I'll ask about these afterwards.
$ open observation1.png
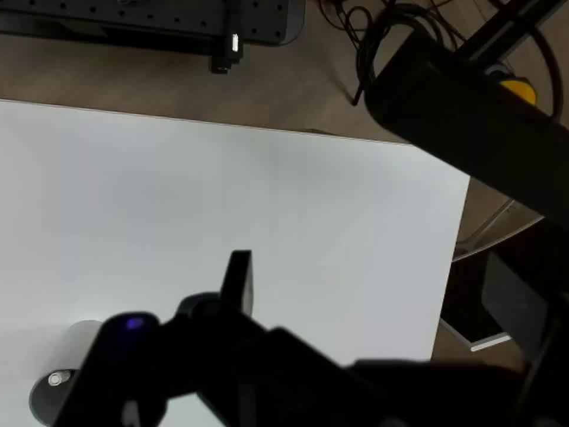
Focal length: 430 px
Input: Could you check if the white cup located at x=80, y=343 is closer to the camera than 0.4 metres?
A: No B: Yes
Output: A: No
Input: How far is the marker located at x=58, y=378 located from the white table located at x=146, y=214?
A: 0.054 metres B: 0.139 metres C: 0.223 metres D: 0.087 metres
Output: C: 0.223 metres
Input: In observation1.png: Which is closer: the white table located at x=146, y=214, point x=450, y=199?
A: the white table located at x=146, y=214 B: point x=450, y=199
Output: A: the white table located at x=146, y=214
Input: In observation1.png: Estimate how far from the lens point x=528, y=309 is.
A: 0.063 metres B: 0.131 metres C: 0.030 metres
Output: B: 0.131 metres
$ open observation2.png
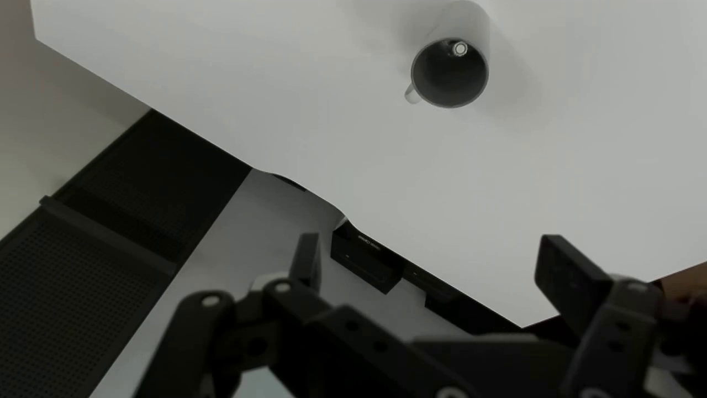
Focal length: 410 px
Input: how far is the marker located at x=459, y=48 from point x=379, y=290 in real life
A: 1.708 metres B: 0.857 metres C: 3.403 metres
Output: B: 0.857 metres
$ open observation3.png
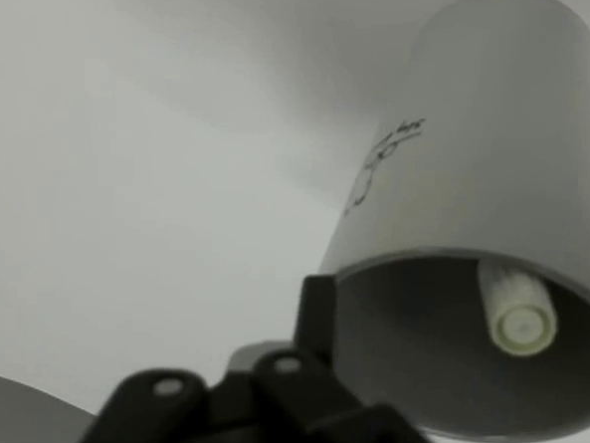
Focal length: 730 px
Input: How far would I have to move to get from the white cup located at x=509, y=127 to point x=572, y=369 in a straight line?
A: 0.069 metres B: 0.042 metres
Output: A: 0.069 metres
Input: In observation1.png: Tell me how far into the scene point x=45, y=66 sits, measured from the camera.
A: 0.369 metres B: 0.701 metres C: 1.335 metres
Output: C: 1.335 metres
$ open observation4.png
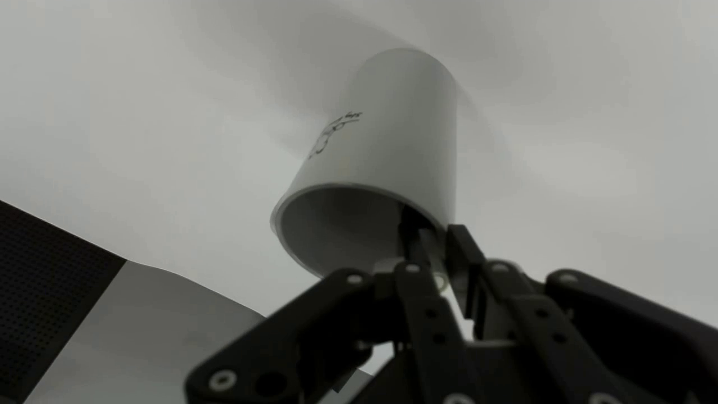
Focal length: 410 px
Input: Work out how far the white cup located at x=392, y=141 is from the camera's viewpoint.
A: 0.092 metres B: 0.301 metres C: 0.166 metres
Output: C: 0.166 metres
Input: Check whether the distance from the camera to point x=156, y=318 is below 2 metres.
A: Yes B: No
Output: A: Yes
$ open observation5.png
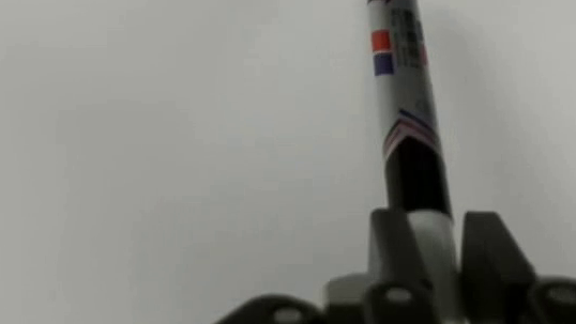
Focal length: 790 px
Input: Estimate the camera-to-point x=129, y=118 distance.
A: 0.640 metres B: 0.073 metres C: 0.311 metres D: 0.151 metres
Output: C: 0.311 metres
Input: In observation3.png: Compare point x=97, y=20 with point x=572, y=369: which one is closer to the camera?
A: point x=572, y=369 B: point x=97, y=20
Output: A: point x=572, y=369
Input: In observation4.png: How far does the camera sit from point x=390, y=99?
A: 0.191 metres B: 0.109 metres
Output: A: 0.191 metres
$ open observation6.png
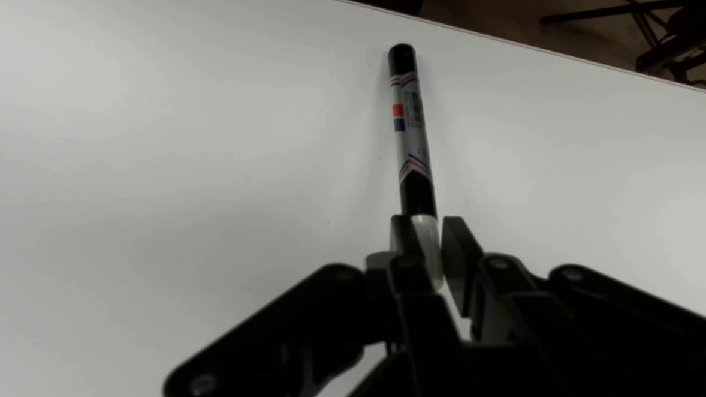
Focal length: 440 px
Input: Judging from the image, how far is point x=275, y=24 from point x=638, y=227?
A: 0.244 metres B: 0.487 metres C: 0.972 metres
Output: A: 0.244 metres
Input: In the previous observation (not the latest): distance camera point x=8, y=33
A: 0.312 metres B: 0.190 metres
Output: A: 0.312 metres
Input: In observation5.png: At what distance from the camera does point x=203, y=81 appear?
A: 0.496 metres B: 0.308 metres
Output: B: 0.308 metres
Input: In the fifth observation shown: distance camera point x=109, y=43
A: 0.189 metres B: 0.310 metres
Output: B: 0.310 metres
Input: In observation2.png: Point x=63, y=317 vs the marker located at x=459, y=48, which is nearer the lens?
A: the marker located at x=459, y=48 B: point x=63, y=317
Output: A: the marker located at x=459, y=48
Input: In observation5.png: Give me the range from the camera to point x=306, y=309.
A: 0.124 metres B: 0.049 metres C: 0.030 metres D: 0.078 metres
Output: A: 0.124 metres
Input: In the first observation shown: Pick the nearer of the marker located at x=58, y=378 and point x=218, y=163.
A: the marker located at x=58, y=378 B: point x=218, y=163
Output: A: the marker located at x=58, y=378
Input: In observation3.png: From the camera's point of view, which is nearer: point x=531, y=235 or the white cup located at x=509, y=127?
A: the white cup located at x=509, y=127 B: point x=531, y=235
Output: B: point x=531, y=235
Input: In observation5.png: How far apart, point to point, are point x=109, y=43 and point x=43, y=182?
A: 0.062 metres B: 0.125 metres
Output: A: 0.062 metres
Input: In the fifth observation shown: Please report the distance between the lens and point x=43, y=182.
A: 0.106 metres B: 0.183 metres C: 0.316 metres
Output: C: 0.316 metres
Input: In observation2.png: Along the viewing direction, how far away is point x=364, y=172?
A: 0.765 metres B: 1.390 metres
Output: A: 0.765 metres
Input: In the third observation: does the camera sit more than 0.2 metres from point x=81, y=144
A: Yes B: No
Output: A: Yes
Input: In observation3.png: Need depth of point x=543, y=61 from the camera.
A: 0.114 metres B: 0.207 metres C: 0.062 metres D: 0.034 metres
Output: B: 0.207 metres
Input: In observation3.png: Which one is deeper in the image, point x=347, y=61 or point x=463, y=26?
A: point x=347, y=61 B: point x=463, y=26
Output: A: point x=347, y=61
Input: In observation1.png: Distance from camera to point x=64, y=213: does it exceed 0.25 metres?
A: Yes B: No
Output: A: Yes
